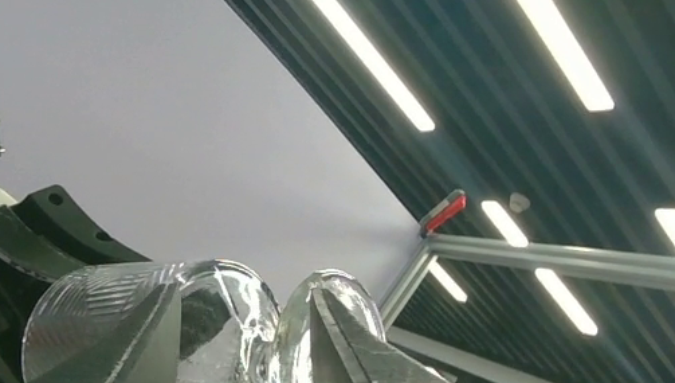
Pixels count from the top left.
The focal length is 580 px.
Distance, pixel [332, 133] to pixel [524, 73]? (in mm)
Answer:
I get 1747 millimeters.
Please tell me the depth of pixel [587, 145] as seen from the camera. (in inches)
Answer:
It's about 103.5 inches away.
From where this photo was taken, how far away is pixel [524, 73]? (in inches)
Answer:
The camera is 100.0 inches from pixel [524, 73].
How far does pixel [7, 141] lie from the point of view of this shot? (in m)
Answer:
Roughly 0.739 meters.
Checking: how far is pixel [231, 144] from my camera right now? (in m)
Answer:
Looks like 0.917 meters.
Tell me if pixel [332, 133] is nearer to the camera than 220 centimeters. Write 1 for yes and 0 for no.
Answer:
1
